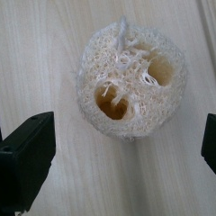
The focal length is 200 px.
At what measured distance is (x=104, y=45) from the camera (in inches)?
4.00

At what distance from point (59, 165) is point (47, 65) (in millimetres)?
95

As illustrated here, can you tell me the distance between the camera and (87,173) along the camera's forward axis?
0.18m

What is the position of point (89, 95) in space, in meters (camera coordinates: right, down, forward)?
(-0.010, -0.006, 0.102)

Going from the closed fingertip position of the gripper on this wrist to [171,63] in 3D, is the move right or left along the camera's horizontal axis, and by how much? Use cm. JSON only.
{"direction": "right", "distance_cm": 2.3}

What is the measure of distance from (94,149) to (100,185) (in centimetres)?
3.2

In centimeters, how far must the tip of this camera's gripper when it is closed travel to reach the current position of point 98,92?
2.2

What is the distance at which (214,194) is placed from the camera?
17.1 cm

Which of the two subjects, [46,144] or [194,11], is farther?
[194,11]

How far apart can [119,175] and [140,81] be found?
10.6cm

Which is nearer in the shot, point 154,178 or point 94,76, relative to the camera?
point 94,76

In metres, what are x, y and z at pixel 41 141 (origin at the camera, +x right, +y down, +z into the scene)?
(-0.028, 0.014, 0.083)

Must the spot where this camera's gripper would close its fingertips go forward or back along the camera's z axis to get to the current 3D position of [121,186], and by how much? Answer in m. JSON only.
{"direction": "forward", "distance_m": 0.064}

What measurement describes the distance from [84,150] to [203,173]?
109 millimetres

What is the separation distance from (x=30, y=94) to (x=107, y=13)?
0.355ft

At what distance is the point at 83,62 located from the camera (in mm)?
103

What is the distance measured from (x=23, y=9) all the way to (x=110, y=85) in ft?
0.49

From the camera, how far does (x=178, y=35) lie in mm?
182

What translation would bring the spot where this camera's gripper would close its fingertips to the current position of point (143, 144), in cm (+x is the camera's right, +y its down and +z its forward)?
(2.3, 2.7, 6.5)

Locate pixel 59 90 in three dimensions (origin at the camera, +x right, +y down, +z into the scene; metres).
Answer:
(-0.045, -0.017, 0.185)

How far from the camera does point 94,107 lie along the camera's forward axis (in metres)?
0.10

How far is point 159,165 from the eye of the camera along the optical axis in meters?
0.17

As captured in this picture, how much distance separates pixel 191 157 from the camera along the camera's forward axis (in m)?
0.17

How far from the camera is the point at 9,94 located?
188 millimetres

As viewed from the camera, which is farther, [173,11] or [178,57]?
[173,11]
